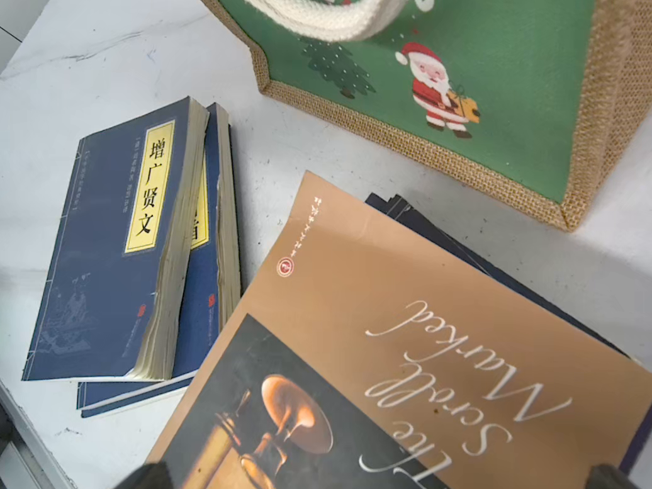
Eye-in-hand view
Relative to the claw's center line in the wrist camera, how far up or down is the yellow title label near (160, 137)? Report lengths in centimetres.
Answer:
1.6 centimeters up
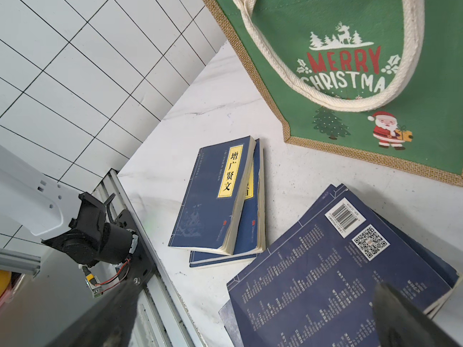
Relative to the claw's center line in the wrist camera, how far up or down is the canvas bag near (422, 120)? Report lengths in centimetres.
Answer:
1.1 centimeters up
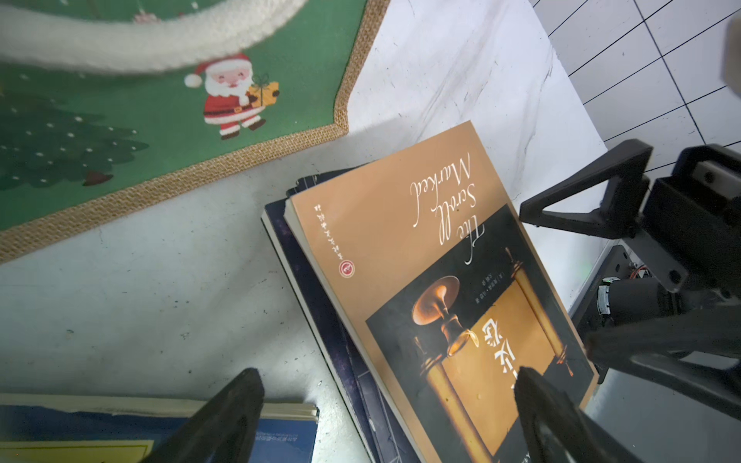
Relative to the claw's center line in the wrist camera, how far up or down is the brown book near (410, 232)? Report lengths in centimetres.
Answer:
2.2 centimeters up
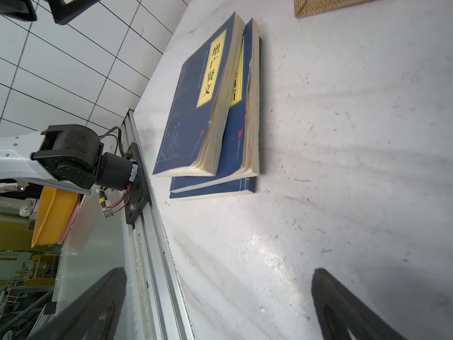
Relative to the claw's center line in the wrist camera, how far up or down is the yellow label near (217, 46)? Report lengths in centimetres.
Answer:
11.0 centimeters up
